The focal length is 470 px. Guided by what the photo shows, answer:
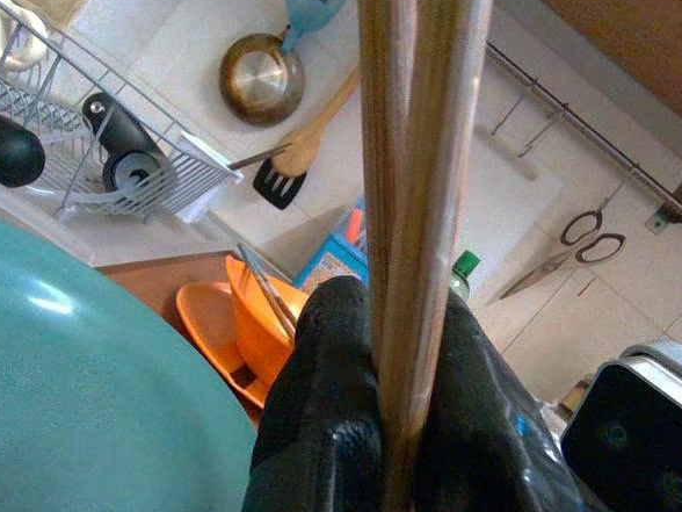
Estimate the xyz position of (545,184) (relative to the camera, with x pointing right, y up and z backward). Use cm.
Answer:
(34.1, 11.9, -77.7)

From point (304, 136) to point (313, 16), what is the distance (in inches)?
7.13

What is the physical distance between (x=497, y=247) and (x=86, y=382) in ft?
2.281

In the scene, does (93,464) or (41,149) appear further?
(41,149)

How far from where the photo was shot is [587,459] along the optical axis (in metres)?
0.138

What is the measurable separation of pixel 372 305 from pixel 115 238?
422mm

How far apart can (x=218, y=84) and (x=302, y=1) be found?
0.627 ft

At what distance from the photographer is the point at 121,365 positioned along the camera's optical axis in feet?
0.818

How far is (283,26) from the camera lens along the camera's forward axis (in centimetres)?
77.9

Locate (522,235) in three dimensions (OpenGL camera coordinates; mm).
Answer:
(306, 34, -787)

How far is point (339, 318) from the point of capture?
73mm

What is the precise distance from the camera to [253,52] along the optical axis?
738mm

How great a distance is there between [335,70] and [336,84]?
22mm

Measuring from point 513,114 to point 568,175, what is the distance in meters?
0.138

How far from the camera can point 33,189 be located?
0.358 meters

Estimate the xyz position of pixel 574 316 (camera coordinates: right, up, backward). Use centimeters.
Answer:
(40.7, -10.6, -80.8)

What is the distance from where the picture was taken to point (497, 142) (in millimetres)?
772

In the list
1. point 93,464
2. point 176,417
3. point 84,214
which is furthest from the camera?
point 84,214

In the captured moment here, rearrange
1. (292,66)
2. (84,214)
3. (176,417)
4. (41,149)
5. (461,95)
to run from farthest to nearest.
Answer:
(292,66), (84,214), (41,149), (176,417), (461,95)

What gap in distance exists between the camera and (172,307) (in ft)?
1.294

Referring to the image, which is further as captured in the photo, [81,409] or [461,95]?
[81,409]

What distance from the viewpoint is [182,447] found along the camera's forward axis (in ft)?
0.726

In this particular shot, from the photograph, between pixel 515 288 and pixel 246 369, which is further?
pixel 515 288
